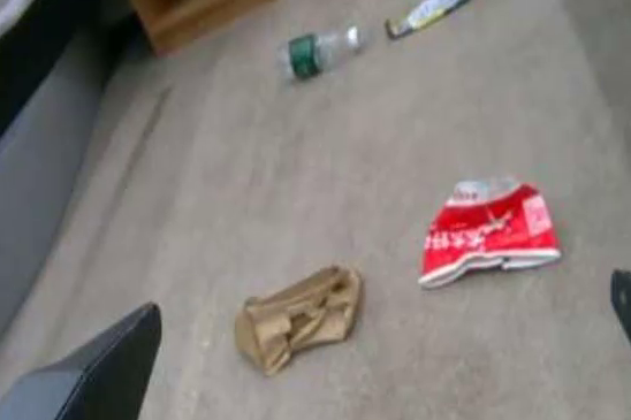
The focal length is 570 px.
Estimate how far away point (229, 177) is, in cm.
108.9
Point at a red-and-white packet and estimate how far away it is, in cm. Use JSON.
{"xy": [487, 231], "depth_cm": 69.4}
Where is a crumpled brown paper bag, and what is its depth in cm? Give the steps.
Pixel: (298, 319)
Endpoints: (237, 348), (363, 286)
Span in pixels = sqrt((363 - 237)^2 + (348 - 286)^2) = 140 px
Actual span: about 18.0 cm
Depth = focal length * actual span / span in pixels = 570 * 18.0 / 140 = 73.3 cm
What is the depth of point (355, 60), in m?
1.165
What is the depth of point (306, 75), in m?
1.202
